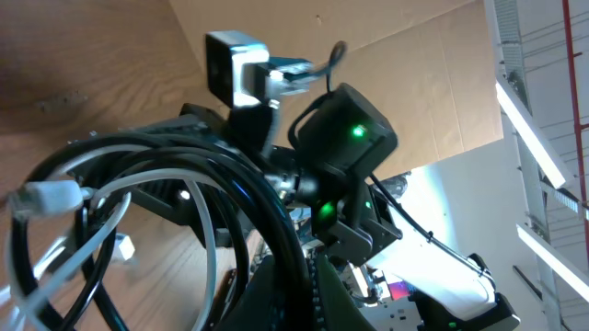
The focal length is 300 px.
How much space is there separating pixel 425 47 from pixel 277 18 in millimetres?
407

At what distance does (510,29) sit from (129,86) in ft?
11.742

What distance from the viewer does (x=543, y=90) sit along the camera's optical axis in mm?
2924

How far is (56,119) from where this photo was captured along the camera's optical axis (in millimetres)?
386

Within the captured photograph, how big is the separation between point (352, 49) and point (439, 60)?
0.238 meters

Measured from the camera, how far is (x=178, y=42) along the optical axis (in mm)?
775

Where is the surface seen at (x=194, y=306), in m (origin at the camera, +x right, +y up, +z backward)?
(-0.180, -0.248, -0.523)

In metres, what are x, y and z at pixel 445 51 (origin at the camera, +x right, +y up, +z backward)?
(0.403, 0.311, -0.803)

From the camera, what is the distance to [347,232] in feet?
0.875

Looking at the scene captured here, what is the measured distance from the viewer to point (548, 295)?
3.657 m

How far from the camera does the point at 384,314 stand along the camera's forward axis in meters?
0.410

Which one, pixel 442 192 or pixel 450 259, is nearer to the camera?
pixel 450 259

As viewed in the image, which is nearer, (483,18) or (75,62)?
(75,62)

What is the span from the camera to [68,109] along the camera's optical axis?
0.407m

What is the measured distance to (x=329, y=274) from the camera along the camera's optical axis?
0.077m

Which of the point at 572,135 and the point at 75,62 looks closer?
the point at 75,62

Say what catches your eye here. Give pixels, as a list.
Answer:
- black cable (167, 160)

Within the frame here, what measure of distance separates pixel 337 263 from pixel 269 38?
707mm
